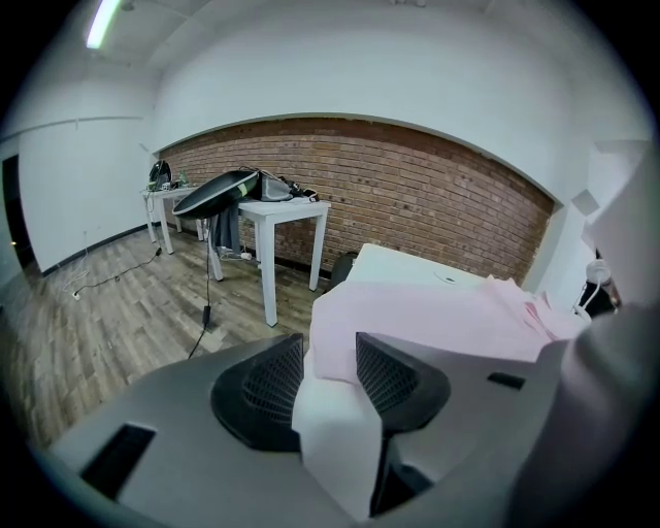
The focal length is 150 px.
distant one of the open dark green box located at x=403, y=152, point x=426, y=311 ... Open dark green box not visible
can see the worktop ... Yes
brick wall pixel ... x=413, y=195
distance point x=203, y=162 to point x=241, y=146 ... 68.3 centimeters
